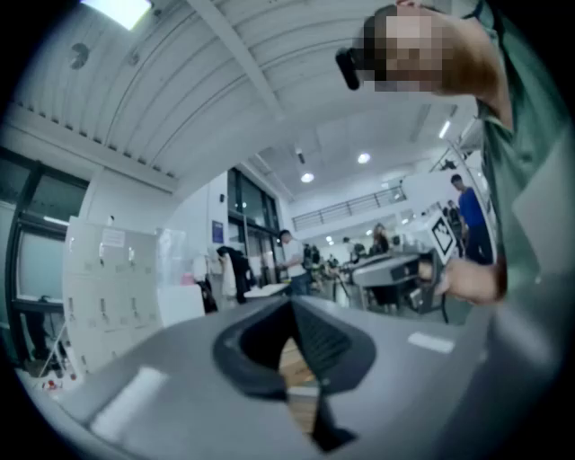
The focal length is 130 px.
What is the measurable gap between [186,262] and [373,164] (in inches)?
316.60

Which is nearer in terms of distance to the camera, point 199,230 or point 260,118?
point 260,118

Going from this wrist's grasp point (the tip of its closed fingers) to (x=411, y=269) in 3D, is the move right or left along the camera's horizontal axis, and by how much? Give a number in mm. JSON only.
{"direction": "right", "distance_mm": 165}

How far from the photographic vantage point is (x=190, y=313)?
3.740ft

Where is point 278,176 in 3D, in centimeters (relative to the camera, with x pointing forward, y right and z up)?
(574.8, -42.2, 240.3)

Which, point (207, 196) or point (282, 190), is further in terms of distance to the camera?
point (282, 190)

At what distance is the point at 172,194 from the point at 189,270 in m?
1.215

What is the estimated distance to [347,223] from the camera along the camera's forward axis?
6.113 m

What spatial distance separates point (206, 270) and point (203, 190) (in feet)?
5.186

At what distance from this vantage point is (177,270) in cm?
131.2

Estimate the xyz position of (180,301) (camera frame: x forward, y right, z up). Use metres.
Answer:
(1.091, -1.124, -0.736)

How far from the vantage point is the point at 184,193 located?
174.4cm

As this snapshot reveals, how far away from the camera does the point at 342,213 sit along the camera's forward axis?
6.269 metres

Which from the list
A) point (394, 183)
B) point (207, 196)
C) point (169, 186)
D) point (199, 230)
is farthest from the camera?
point (394, 183)

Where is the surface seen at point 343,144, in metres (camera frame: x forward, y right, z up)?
(4.758, 2.247, 3.536)

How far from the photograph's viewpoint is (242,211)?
12.782ft

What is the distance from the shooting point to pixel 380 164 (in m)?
5.740

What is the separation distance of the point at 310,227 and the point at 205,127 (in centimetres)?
607.7

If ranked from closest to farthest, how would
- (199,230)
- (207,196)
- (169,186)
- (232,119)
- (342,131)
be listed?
(232,119) → (169,186) → (199,230) → (207,196) → (342,131)

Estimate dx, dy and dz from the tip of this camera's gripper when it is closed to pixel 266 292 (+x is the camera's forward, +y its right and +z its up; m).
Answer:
(1.694, -0.320, -0.821)

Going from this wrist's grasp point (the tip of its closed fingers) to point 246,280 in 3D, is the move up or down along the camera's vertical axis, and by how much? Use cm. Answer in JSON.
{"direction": "down", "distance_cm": 88.6}

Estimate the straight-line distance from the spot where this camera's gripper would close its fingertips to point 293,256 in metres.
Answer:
1.866

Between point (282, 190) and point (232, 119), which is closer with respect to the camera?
point (232, 119)

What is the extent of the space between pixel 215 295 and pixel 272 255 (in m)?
3.091

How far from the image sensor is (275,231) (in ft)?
18.524

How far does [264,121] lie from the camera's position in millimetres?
1167

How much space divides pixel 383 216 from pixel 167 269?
729.6 centimetres
